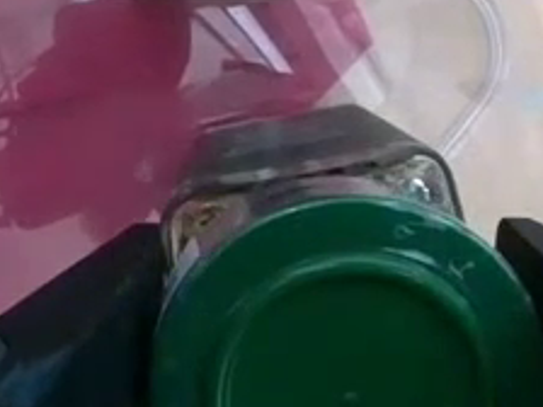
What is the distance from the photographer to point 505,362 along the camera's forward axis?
8.7 cm

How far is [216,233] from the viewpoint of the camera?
3.45 inches

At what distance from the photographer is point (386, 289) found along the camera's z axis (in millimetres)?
85

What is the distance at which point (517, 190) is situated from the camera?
21.6cm

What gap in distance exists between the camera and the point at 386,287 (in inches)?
3.33

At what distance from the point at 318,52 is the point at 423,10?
0.030m

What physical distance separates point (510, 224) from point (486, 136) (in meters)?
0.110

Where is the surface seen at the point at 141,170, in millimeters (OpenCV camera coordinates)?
(-32, -8, 192)

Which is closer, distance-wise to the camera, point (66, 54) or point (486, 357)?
point (486, 357)

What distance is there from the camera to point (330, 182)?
3.57 inches

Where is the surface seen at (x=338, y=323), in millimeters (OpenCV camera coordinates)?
(7, 12, 85)

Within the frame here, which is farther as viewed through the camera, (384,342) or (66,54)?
(66,54)

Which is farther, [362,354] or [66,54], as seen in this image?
[66,54]

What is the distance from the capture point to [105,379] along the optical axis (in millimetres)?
81

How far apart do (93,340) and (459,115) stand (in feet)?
0.496

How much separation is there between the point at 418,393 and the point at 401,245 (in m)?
0.016

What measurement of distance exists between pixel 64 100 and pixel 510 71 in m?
0.115

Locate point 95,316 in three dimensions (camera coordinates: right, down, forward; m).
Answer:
(-0.018, 0.011, 0.080)

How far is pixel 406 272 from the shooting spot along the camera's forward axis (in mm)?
83

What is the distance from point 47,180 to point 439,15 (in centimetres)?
10.7

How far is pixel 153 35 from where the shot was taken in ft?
0.607
